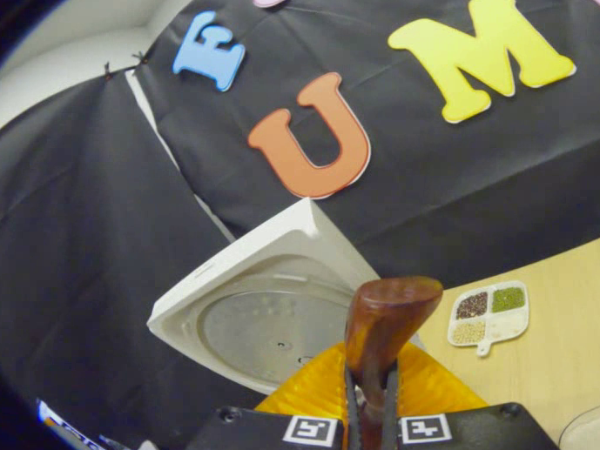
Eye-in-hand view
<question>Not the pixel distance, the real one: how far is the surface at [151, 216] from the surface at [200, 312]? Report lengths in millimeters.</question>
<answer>762 millimeters</answer>
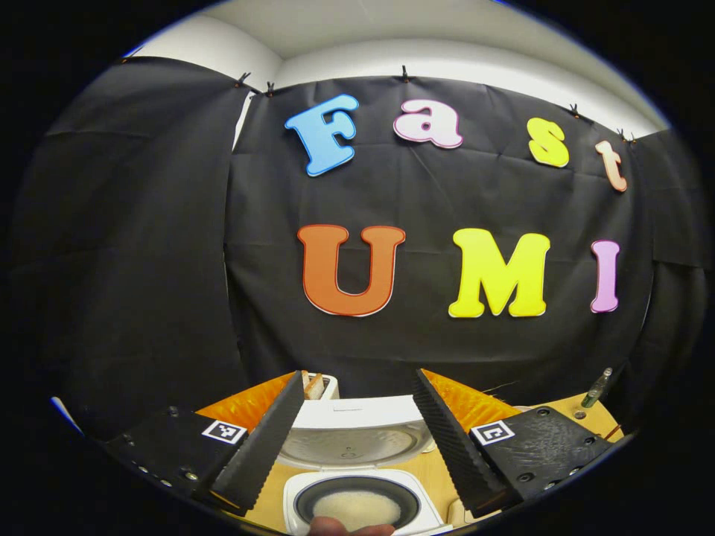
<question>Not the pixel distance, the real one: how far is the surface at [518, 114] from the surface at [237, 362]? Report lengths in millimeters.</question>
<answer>1412 millimeters</answer>
